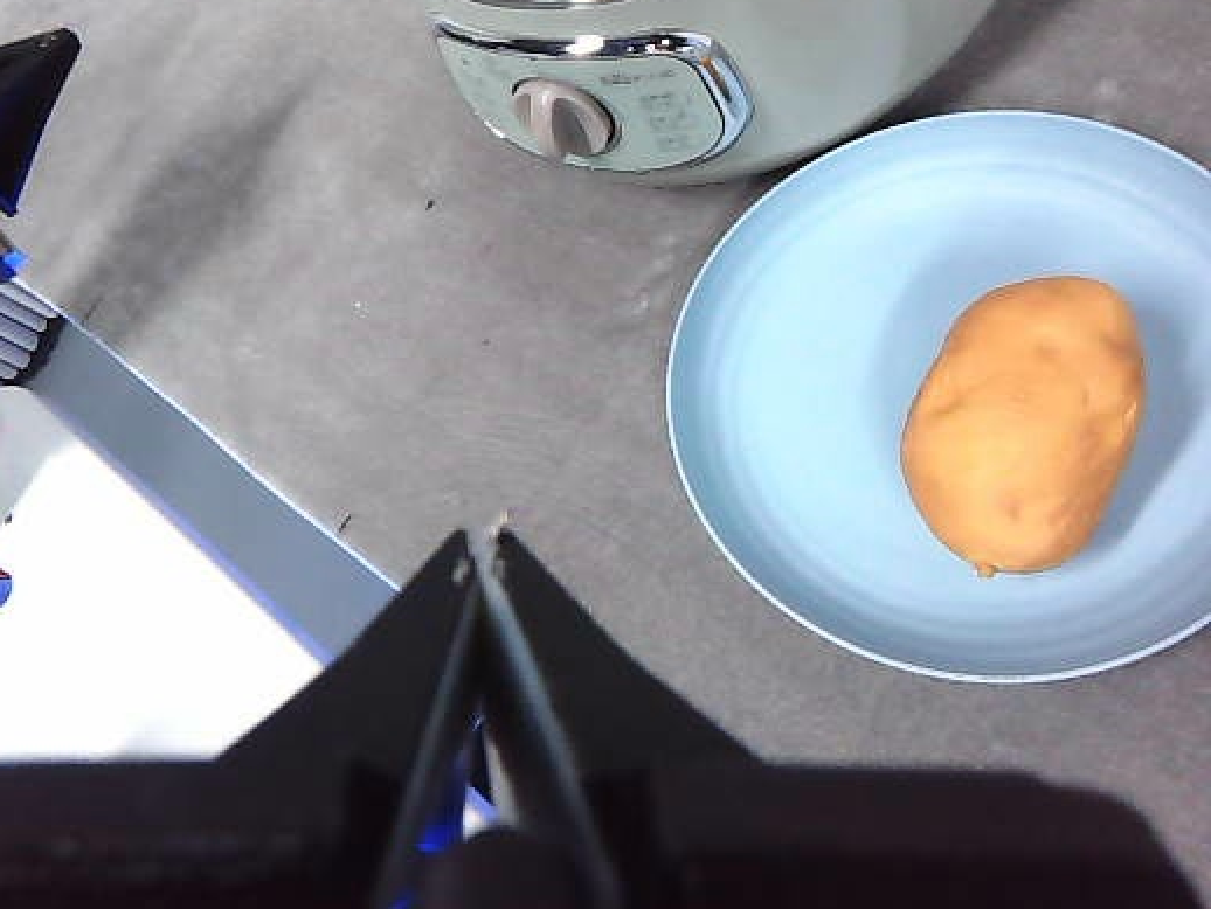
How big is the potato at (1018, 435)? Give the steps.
Actual span ≈ 9.3 cm
Edges: (963, 558), (1089, 279)
Span in pixels = sqrt((1089 - 963)^2 + (558 - 279)^2) = 306 px
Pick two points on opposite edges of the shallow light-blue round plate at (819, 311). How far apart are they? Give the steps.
Actual span ≈ 19.8 cm
Edges: (938, 118), (938, 676)
Span in pixels = 676 - 118 = 558 px
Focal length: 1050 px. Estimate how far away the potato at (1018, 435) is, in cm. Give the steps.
Depth = focal length * actual span / span in pixels = 1050 * 9.3 / 306 = 31.9 cm
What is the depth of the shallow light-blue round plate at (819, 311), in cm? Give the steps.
Depth = focal length * actual span / span in pixels = 1050 * 19.8 / 558 = 37.3 cm
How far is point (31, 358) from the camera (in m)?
1.70
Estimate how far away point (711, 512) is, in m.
0.38
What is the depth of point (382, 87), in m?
0.55
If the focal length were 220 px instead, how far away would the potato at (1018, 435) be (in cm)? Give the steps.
Depth = focal length * actual span / span in pixels = 220 * 9.3 / 306 = 6.7 cm
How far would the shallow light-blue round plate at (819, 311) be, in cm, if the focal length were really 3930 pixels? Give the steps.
Depth = focal length * actual span / span in pixels = 3930 * 19.8 / 558 = 139.5 cm
